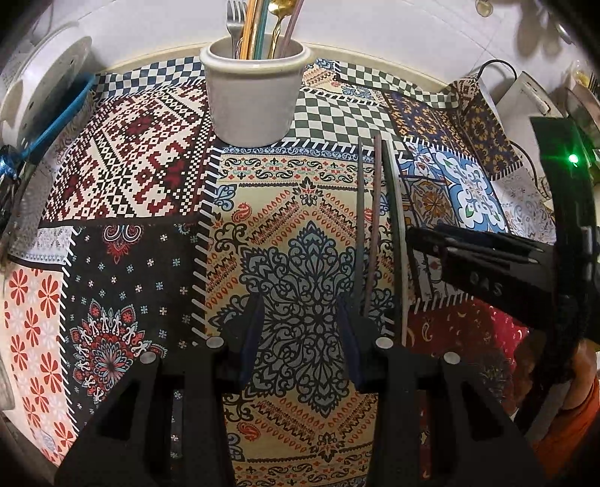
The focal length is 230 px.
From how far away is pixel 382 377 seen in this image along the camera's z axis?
6.3cm

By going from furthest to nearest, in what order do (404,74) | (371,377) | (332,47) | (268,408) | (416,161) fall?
(404,74) → (332,47) → (416,161) → (268,408) → (371,377)

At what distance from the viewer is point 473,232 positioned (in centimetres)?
15.2

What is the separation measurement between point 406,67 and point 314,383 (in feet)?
1.540

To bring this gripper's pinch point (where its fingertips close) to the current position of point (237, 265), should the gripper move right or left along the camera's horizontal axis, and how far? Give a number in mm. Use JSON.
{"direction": "left", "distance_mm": 44}

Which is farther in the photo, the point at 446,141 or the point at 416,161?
the point at 446,141

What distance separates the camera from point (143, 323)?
0.418 ft

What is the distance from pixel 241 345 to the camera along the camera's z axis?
0.252ft

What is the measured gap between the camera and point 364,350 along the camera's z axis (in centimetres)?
7.4

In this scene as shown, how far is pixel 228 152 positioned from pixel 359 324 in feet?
0.593

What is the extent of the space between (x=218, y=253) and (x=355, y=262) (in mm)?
102

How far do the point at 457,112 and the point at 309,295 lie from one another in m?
0.418

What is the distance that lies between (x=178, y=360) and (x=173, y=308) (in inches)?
3.29

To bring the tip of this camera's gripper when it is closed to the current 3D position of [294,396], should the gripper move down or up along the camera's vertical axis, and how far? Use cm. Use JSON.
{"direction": "down", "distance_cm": 6.9}

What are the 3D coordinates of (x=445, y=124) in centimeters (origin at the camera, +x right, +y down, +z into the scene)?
(24.9, -20.1, 30.2)

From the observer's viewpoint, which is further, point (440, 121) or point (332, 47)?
point (440, 121)

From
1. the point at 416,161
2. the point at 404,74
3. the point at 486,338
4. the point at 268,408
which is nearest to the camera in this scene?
the point at 268,408

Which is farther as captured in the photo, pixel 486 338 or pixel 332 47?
pixel 332 47

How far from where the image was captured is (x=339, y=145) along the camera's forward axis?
0.723 feet

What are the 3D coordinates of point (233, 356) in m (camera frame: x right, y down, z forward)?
(-0.024, 0.041, 0.072)

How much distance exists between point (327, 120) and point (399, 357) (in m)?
0.242

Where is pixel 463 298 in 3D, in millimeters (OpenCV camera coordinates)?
(158, 55, 178)

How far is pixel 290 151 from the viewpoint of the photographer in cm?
20.4

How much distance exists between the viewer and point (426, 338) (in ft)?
0.518

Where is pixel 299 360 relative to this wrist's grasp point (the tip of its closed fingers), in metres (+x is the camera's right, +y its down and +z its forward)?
(0.000, 0.045, 0.009)

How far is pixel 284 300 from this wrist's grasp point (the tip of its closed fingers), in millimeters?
26

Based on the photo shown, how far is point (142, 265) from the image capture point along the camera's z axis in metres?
0.143
